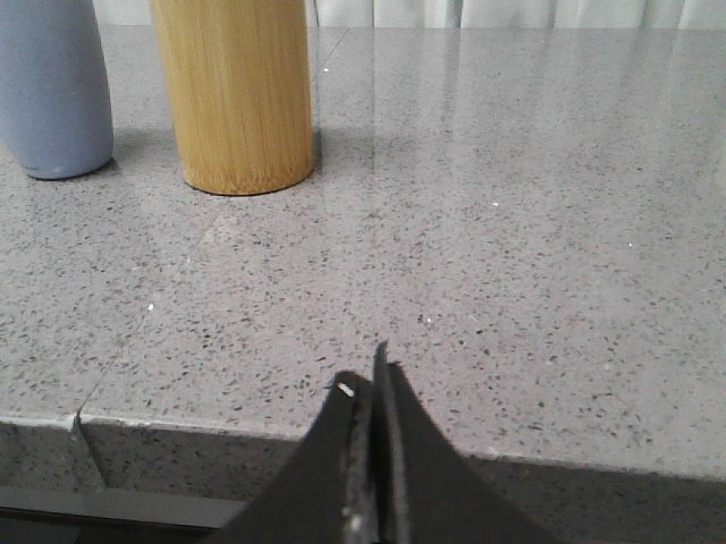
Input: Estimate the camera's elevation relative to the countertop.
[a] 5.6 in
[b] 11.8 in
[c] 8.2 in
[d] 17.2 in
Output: [a] 5.6 in
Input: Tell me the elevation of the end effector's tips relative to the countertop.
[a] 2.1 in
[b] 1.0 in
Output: [a] 2.1 in
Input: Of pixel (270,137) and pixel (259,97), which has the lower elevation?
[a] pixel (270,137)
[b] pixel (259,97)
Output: [a] pixel (270,137)
